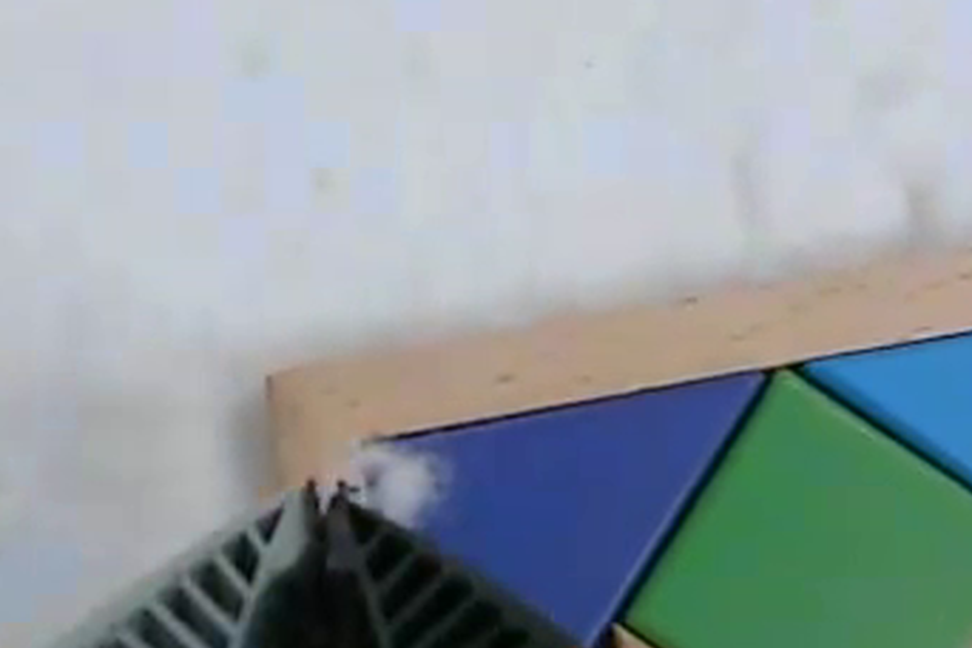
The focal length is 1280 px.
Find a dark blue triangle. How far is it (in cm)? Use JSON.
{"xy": [581, 493], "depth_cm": 14.9}
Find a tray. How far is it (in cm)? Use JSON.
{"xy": [737, 333], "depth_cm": 15.5}
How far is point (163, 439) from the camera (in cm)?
15.5
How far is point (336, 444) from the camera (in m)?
0.152
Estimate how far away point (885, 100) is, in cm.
16.5
